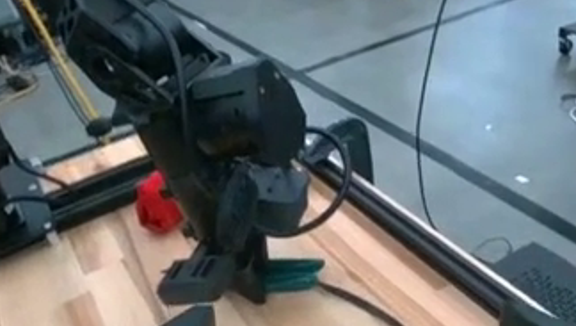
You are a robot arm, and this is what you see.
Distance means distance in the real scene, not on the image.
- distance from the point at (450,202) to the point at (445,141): 0.45 m
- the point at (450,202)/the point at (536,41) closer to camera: the point at (450,202)
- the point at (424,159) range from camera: 2.33 m
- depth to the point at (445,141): 2.43 m
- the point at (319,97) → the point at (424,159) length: 0.84 m
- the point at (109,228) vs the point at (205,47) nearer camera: the point at (205,47)
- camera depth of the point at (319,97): 3.00 m
